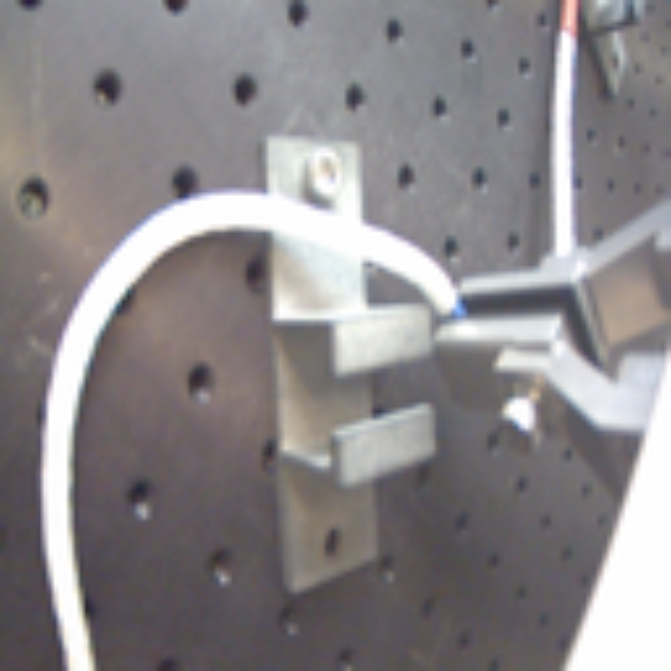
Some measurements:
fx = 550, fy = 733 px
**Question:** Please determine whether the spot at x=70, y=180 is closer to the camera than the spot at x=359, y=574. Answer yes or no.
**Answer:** yes

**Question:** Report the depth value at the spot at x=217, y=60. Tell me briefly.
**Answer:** The spot at x=217, y=60 sits about 12.4 cm away.

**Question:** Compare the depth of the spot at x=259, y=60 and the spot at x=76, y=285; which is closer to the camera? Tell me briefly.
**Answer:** The spot at x=76, y=285 is the nearer one.

